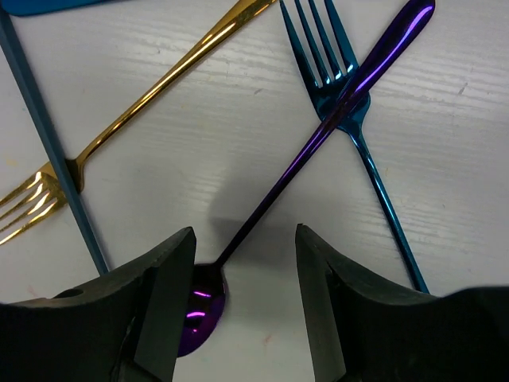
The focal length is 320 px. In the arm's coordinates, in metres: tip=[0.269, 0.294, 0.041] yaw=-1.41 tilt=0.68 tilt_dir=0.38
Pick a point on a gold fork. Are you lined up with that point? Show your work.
Gold fork: pixel (44, 198)
Spot straight below the gripper: (250, 224)
Offset right in the image ≈ -0.118 m
Offset up in the image ≈ 0.011 m
Image right, in the arm's axes = (cos(yaw), sin(yaw)) = (cos(-1.41), sin(-1.41)) = (0.160, -0.987)
Image up, in the arm's axes = (-sin(yaw), cos(yaw)) = (0.987, 0.160)
Move = offset right × image right + offset up × image up = -0.118 × (0.160, -0.987) + 0.011 × (0.987, 0.160) = (-0.008, 0.118) m
Goal = tip + move = (0.269, 0.294) + (-0.008, 0.118) = (0.261, 0.412) m
Length of the move = √((-0.008)² + 0.118²) = 0.118 m
Lined up (within 0.02 m)? 0.118 ≥ 0.02, so no
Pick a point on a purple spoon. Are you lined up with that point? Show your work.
Purple spoon: pixel (207, 298)
Spot straight below the gripper: (250, 224)
Offset right in the image ≈ -0.023 m
Offset up in the image ≈ -0.041 m
Image right, in the arm's axes = (cos(yaw), sin(yaw)) = (cos(-1.41), sin(-1.41)) = (0.160, -0.987)
Image up, in the arm's axes = (-sin(yaw), cos(yaw)) = (0.987, 0.160)
Move = offset right × image right + offset up × image up = -0.023 × (0.160, -0.987) + (-0.041) × (0.987, 0.160) = (-0.044, 0.016) m
Goal = tip + move = (0.269, 0.294) + (-0.044, 0.016) = (0.225, 0.310) m
Length of the move = √((-0.044)² + 0.016²) = 0.047 m
Lined up (within 0.02 m)? 0.047 ≥ 0.02, so no
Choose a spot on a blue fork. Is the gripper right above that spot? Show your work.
Blue fork: pixel (324, 95)
Spot straight below the gripper: (250, 224)
Offset right in the image ≈ 0.035 m
Offset up in the image ≈ 0.063 m
Image right, in the arm's axes = (cos(yaw), sin(yaw)) = (cos(-1.41), sin(-1.41)) = (0.160, -0.987)
Image up, in the arm's axes = (-sin(yaw), cos(yaw)) = (0.987, 0.160)
Move = offset right × image right + offset up × image up = 0.035 × (0.160, -0.987) + 0.063 × (0.987, 0.160) = (0.068, -0.024) m
Goal = tip + move = (0.269, 0.294) + (0.068, -0.024) = (0.337, 0.270) m
Length of the move = √(0.068² + (-0.024)²) = 0.072 m
Lined up (within 0.02 m)? 0.072 ≥ 0.02, so no
